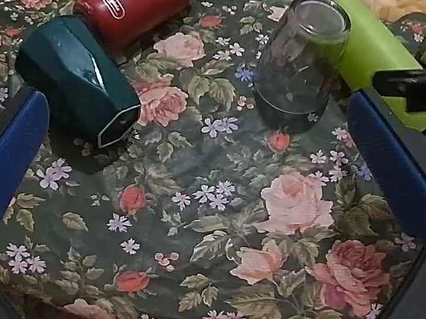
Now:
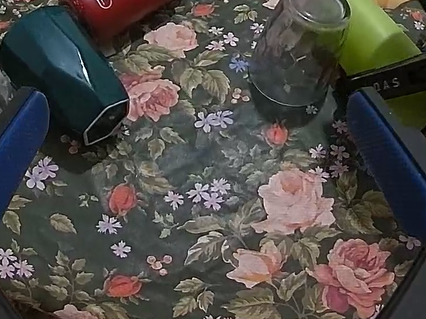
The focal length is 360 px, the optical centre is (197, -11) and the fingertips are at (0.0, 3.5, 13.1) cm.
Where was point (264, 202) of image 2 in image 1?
[266, 203]
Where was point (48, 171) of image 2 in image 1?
[61, 172]
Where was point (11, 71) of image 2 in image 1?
[29, 77]
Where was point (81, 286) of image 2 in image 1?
[92, 280]
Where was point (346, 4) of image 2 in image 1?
[347, 17]
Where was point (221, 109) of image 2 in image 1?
[227, 115]
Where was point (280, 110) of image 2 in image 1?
[283, 117]
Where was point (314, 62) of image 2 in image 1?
[316, 72]
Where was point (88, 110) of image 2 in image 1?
[102, 115]
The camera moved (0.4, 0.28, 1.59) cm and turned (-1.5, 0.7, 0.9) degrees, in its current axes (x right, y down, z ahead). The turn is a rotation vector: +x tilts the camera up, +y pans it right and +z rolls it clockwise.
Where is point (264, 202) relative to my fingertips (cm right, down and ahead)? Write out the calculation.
Match in image 1: (266, 203)
Lens distortion: too large to triangulate
Estimated depth ≈ 21.4 cm
Right of the camera ≈ 4.6 cm
Down from the camera ≈ 14.8 cm
Offset = (right, down, depth) − fingertips = (4.6, 14.8, 21.4) − (0.0, 3.5, 13.1) = (4.6, 11.3, 8.3) cm
Between the fingers? no
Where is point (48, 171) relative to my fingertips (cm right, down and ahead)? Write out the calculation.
Match in image 1: (61, 172)
Lens distortion: too large to triangulate
Estimated depth ≈ 21.6 cm
Right of the camera ≈ -10.6 cm
Down from the camera ≈ 13.0 cm
Offset = (right, down, depth) − fingertips = (-10.6, 13.0, 21.6) − (0.0, 3.5, 13.1) = (-10.6, 9.5, 8.5) cm
Between the fingers? no
